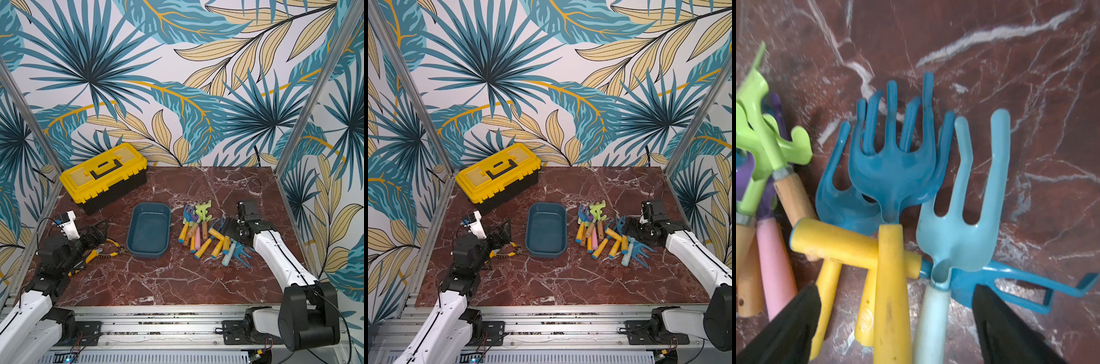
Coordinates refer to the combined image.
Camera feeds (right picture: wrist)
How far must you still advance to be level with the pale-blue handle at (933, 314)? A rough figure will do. 0.02 m.
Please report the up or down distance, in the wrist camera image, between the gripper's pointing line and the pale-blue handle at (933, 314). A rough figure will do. 0.05 m down.
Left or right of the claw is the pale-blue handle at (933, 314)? Right.
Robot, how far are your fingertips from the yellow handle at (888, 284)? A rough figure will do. 0.04 m.
